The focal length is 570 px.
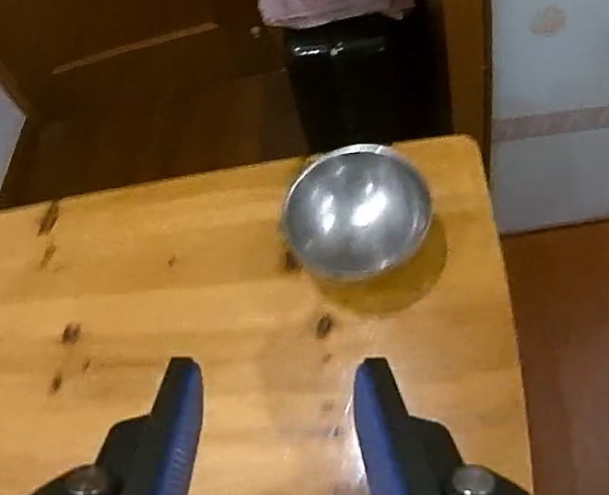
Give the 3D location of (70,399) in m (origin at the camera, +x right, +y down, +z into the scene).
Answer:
(-0.204, 0.136, 0.453)

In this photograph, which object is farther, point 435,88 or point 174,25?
point 174,25

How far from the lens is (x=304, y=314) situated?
17.42 inches

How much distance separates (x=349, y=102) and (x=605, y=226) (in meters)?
0.623

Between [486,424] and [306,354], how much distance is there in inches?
5.74

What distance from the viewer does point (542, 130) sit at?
2.850 feet

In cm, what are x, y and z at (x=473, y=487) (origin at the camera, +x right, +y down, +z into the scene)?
(2.6, 3.7, 8.0)

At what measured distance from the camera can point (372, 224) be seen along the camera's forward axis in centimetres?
42.6

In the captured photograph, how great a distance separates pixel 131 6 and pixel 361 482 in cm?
136.9

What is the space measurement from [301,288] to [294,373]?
0.236 ft

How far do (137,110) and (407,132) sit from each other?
0.884 m

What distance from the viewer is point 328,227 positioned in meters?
0.434

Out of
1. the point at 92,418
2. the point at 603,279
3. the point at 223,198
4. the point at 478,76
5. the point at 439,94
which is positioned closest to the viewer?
the point at 92,418

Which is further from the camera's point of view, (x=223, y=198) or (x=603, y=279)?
(x=603, y=279)

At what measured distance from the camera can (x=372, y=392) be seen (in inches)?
4.34

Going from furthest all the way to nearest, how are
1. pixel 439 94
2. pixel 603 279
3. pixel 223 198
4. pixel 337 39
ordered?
pixel 603 279
pixel 337 39
pixel 439 94
pixel 223 198

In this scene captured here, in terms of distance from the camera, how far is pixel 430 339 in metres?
0.407

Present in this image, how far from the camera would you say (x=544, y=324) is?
3.477 feet

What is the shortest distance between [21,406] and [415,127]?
0.968 m

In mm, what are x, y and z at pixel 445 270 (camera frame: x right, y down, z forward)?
(110, 18, 431)

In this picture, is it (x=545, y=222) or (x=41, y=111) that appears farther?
(x=41, y=111)

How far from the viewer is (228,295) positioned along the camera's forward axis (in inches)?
18.40

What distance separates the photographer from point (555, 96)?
0.797 metres
